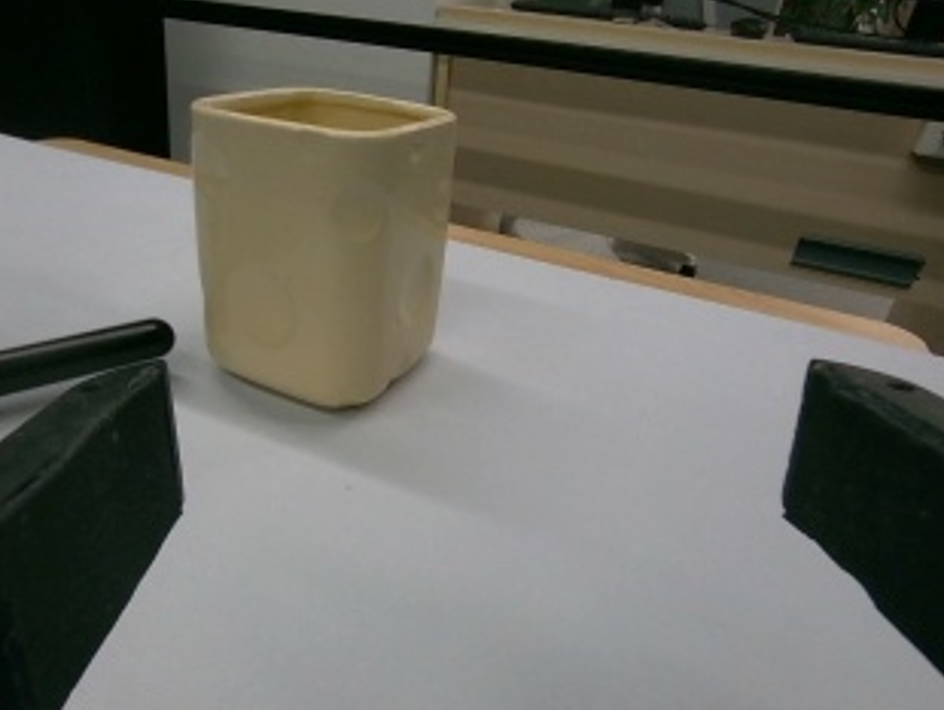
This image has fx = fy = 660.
Would the cup at pixel (x=321, y=163) go between two walls 0.058 meters apart?
A: Yes
B: No

B

Give me the range from the camera to the cup at pixel (x=321, y=163).
A: 0.211 meters
B: 0.146 meters

A

